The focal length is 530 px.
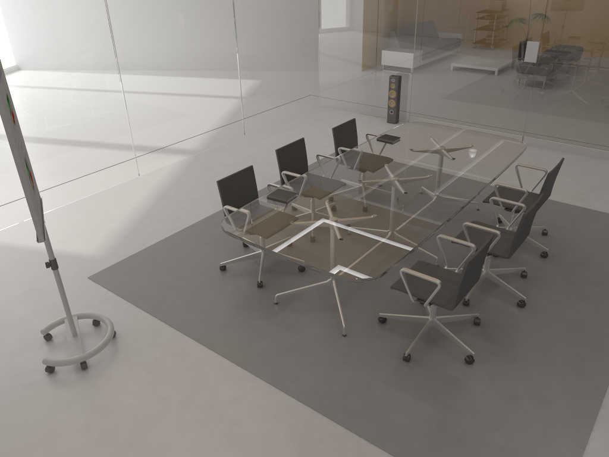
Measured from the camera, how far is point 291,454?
292cm

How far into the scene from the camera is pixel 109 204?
19.0 ft

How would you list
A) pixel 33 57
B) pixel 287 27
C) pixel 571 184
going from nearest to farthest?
pixel 33 57 → pixel 571 184 → pixel 287 27

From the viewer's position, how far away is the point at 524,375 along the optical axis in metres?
3.39

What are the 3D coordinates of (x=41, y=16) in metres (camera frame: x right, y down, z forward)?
(-2.53, -2.04, 5.08)

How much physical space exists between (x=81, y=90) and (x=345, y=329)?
3909mm

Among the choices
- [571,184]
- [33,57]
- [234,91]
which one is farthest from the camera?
[234,91]

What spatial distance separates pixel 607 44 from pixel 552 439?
16.5 feet

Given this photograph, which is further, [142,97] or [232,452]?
[142,97]

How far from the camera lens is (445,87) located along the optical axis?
7.51 m

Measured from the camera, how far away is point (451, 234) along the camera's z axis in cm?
503

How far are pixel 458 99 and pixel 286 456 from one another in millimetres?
5951

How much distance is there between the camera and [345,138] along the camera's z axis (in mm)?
5588

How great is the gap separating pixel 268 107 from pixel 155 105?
209 cm

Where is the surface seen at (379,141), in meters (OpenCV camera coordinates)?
(0.74, -0.86, 5.23)

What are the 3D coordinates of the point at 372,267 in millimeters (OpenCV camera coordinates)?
(414, 239, 3235)

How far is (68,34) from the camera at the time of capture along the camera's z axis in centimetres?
533

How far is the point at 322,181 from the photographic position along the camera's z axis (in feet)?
14.5

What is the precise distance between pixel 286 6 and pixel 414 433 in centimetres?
653

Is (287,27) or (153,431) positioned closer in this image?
(153,431)

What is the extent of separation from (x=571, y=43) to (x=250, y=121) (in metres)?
4.32

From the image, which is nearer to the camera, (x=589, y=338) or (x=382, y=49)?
(x=589, y=338)

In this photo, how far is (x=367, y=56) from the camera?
8.10 meters
